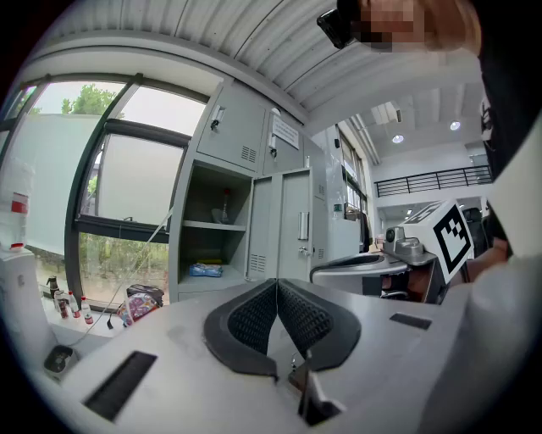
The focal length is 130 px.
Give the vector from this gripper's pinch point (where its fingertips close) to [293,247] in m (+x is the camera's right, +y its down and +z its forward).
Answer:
(0.060, 0.048, 0.300)

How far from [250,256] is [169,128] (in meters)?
1.341

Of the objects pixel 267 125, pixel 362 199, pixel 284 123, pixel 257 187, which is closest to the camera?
pixel 257 187

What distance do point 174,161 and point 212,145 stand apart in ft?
2.711

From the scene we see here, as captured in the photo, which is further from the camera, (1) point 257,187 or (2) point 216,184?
(2) point 216,184

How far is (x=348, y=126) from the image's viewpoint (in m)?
3.511

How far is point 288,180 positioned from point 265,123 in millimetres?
400

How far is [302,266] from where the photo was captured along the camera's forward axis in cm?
37.9

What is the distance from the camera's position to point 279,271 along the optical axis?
41.7 centimetres

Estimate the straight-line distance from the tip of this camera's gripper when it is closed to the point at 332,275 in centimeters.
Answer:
5.5

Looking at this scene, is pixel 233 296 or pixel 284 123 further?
pixel 284 123

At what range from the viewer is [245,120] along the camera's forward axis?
518 mm

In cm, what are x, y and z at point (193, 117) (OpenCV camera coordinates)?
(-80.0, -100.3, 98.1)

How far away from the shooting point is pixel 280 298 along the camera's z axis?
0.097 m

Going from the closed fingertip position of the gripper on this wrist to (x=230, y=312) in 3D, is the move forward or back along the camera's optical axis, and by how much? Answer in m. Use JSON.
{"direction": "back", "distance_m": 0.056}

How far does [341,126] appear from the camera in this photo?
3592 mm

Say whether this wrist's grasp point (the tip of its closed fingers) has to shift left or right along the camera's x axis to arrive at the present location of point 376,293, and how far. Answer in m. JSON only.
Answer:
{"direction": "right", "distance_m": 0.093}

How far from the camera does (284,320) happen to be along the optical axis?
88mm

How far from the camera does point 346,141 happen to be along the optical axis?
4.177m

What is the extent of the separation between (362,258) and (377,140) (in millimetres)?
6898

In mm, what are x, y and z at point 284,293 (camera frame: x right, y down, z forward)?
(10, 62, 94)

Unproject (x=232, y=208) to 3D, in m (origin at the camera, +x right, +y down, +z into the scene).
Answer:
(-0.228, -0.042, 0.708)

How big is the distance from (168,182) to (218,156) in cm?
79.7

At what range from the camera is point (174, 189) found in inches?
34.90

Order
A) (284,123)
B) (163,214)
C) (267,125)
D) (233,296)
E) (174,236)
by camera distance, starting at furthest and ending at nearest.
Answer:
1. (163,214)
2. (284,123)
3. (267,125)
4. (174,236)
5. (233,296)

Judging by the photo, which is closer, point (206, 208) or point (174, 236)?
point (174, 236)

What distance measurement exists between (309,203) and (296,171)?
127 millimetres
